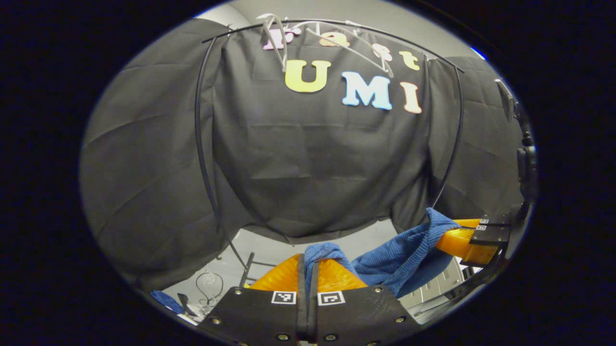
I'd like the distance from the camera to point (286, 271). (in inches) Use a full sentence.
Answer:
The estimated depth of point (286, 271) from the camera is 3.6 in.
